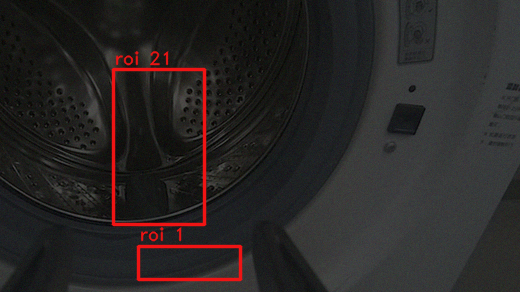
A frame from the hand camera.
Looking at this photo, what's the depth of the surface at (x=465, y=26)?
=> 35.6cm, roughly.
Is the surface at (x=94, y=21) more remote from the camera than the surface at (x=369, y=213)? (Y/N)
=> Y.
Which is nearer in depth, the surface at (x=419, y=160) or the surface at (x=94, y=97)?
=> Pretty sure it's the surface at (x=419, y=160).
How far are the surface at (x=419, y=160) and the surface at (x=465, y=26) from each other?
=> Somewhere around 10.3cm.
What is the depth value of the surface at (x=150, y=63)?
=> 67.7cm, roughly.
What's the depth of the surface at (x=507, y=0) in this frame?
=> It's roughly 33.9cm from the lens.
